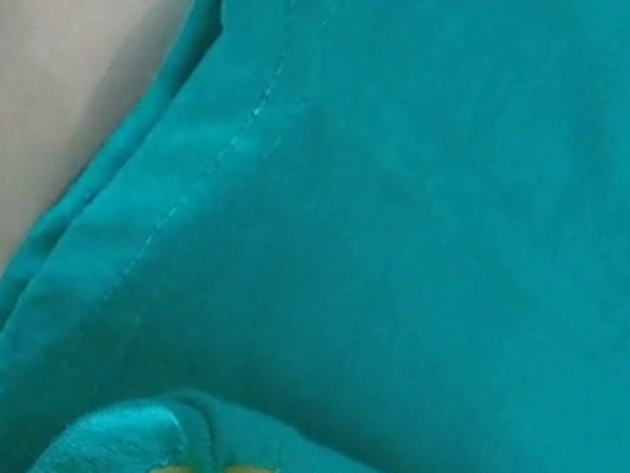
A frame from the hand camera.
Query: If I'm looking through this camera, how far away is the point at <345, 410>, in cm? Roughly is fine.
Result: Estimated at 15cm.
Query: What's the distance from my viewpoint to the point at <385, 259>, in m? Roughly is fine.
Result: It's roughly 0.14m from the lens.
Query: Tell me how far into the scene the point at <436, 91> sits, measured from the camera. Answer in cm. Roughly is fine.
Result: Estimated at 14cm.
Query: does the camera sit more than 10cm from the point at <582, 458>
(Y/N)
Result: Y
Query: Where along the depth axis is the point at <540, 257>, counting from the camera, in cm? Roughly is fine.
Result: Its depth is about 16cm.
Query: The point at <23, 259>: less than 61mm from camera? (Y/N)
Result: N
